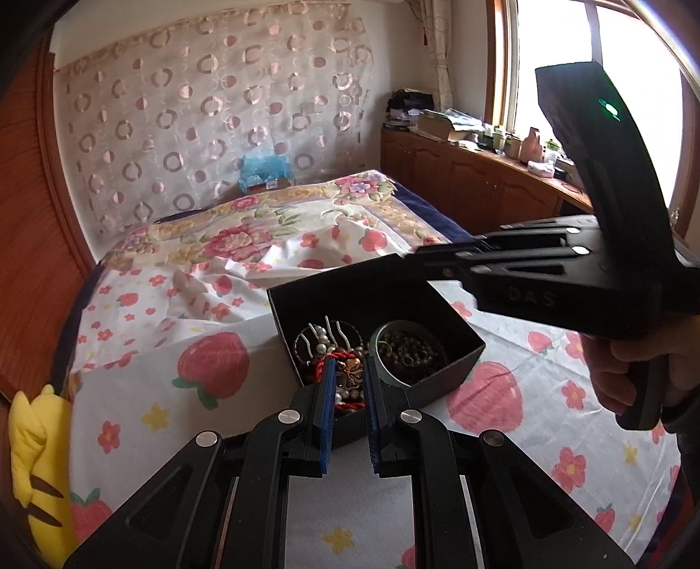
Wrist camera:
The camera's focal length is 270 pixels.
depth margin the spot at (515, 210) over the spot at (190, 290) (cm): 45.8
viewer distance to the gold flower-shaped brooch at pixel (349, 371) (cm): 18.1
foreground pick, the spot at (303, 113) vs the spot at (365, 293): spot at (365, 293)
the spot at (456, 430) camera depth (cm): 17.9
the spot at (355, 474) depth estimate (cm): 15.8
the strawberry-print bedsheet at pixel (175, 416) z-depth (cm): 18.0
